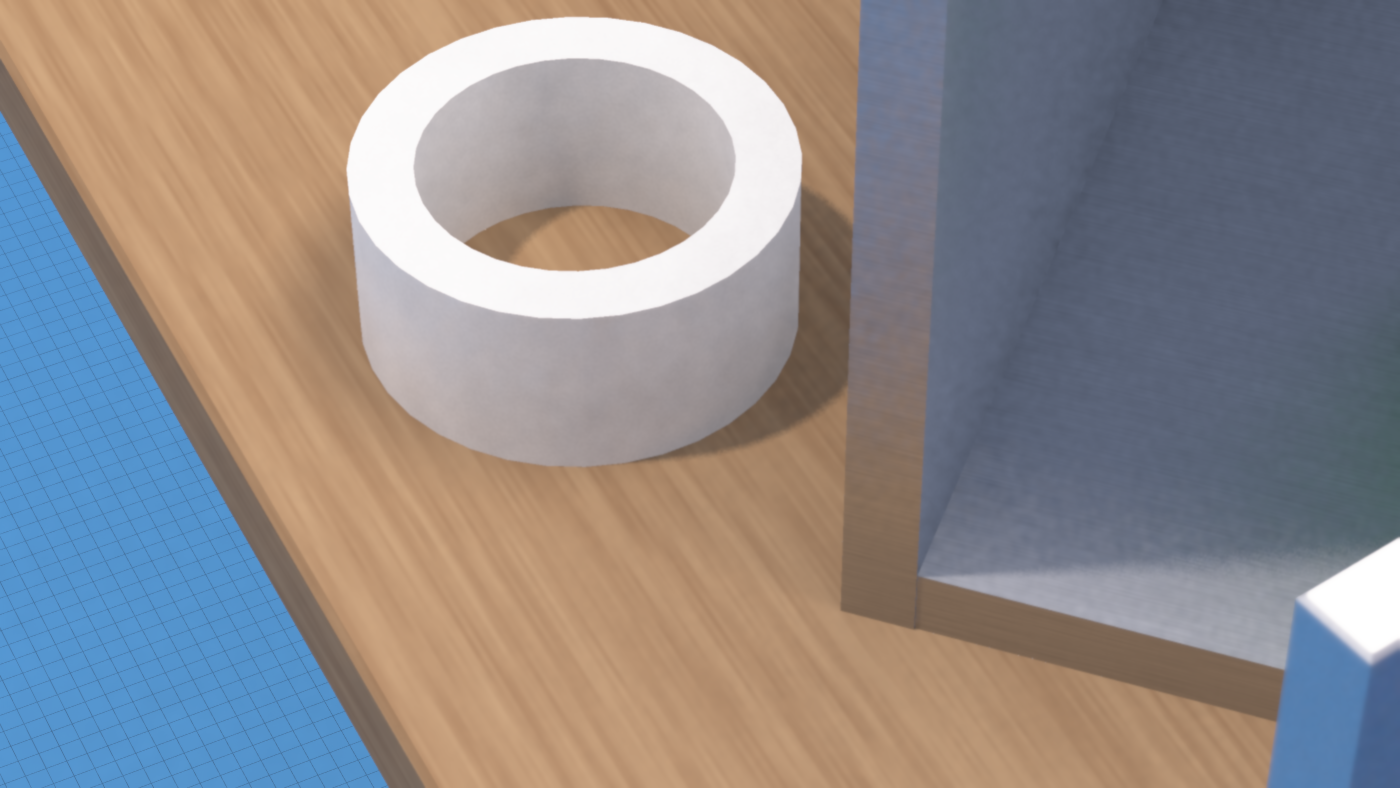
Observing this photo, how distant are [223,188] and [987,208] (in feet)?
0.759

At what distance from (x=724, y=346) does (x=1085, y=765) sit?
133 mm

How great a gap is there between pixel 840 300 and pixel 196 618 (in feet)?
2.640

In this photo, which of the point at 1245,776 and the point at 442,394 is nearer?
the point at 1245,776

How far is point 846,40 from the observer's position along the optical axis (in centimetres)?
102.5

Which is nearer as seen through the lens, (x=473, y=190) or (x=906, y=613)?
(x=906, y=613)

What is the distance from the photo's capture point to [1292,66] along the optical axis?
99.0 cm

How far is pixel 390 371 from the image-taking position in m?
0.925

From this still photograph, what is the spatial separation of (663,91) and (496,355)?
91mm

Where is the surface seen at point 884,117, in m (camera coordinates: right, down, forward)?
(0.037, -0.055, 0.777)

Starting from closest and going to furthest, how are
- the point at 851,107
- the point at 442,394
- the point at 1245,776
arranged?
1. the point at 1245,776
2. the point at 442,394
3. the point at 851,107

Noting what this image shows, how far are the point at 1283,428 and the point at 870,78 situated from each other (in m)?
0.177

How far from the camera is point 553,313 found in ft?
2.895

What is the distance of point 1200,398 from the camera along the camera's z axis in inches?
35.66

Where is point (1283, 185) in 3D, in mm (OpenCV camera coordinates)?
(143, -51, 958)

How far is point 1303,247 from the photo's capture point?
942mm

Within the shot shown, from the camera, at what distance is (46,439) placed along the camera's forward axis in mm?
1787

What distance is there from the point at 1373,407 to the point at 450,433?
215 mm

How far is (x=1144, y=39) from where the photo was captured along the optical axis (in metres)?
0.995

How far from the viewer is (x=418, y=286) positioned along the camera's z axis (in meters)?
0.892

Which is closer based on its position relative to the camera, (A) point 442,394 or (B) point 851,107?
(A) point 442,394

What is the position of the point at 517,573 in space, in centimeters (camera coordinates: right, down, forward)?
(-4.2, 4.1, 89.1)

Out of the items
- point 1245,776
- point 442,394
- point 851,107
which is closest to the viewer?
point 1245,776
